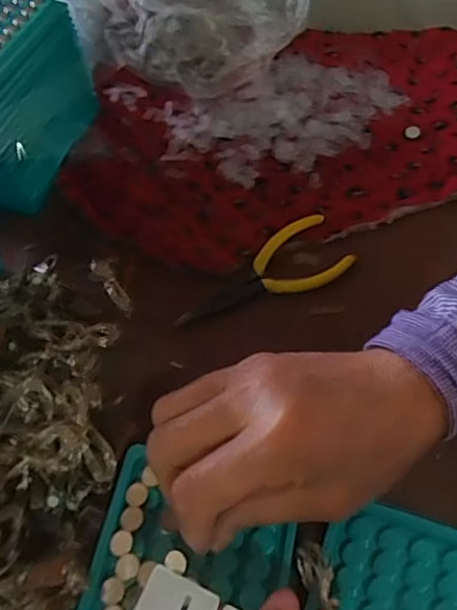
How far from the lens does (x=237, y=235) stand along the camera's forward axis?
0.405 metres

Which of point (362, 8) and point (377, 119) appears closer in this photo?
point (377, 119)

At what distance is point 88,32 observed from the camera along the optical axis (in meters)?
0.516

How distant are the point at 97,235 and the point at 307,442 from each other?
10.14 inches

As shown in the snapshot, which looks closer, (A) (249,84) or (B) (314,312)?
(B) (314,312)

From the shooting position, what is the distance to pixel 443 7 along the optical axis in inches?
19.18

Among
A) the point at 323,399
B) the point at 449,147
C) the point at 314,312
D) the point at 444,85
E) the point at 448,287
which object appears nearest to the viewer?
the point at 323,399

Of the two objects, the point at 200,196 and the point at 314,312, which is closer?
the point at 314,312

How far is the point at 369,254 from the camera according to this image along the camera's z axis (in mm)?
390

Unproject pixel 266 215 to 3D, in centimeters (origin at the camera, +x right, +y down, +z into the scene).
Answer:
(2.7, -6.5, 40.9)

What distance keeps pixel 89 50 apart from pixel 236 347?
0.321m

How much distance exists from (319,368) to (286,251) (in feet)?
0.492

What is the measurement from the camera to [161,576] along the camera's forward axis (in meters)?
0.220

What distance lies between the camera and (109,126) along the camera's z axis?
0.495 metres

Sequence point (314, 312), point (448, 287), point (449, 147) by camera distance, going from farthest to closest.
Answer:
point (449, 147)
point (314, 312)
point (448, 287)

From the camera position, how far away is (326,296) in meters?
0.379

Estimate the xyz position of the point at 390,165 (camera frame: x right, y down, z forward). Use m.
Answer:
(0.122, -0.105, 0.419)

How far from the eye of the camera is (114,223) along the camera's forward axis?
0.435m

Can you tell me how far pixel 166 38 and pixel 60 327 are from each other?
26.9 cm

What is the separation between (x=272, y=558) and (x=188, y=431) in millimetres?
83

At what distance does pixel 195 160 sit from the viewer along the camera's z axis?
1.490 ft

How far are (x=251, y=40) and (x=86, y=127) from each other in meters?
0.160

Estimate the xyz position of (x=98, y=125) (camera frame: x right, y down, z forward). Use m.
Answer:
(-0.111, -0.155, 0.498)
